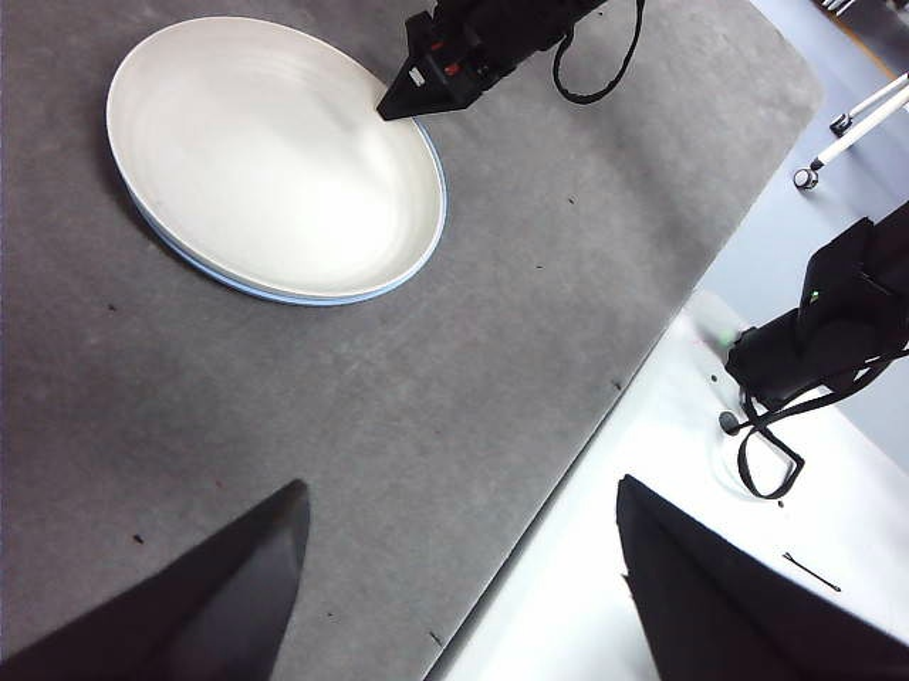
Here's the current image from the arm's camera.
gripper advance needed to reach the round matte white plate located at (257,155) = 32.7 cm
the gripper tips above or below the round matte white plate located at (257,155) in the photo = below
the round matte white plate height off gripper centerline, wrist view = 3.8 cm up
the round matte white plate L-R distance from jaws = 13.5 cm to the left
